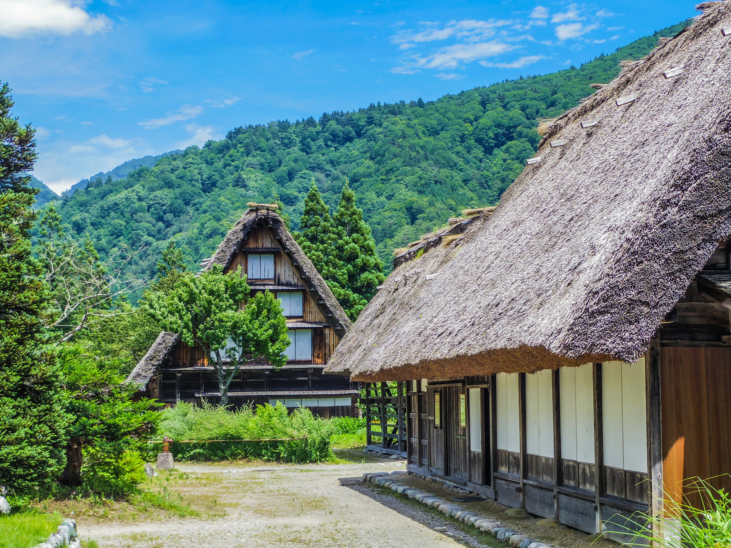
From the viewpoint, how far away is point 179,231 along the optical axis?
215ft

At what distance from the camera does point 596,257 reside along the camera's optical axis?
7914mm

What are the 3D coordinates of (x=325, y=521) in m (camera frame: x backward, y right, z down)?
(-11.76, -0.68, 4.15)

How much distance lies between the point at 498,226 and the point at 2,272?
8703 millimetres

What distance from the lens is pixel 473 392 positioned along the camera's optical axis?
13766 millimetres

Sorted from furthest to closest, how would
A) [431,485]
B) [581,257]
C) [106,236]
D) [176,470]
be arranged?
1. [106,236]
2. [176,470]
3. [431,485]
4. [581,257]

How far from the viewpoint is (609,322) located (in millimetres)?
7172

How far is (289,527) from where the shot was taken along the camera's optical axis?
11250 millimetres

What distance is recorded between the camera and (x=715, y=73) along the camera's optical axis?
9258mm

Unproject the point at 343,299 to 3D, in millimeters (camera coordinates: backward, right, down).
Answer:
(-43469, -1361, 1585)

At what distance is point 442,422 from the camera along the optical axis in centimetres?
1545

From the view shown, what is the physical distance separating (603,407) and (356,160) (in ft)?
218

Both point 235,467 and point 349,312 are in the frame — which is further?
point 349,312

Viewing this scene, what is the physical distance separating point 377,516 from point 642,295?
683 cm

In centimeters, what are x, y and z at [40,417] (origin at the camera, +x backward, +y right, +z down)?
(-1046, -485, 213)

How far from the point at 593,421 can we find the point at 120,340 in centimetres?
3380

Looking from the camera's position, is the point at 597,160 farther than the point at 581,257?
Yes

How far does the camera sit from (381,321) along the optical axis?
18203 millimetres

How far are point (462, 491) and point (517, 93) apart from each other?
6354 centimetres

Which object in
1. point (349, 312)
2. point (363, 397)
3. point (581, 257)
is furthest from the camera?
point (349, 312)

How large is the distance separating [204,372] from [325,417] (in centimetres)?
550

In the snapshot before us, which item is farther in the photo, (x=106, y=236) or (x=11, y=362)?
(x=106, y=236)

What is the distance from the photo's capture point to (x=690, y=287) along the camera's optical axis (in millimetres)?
8242
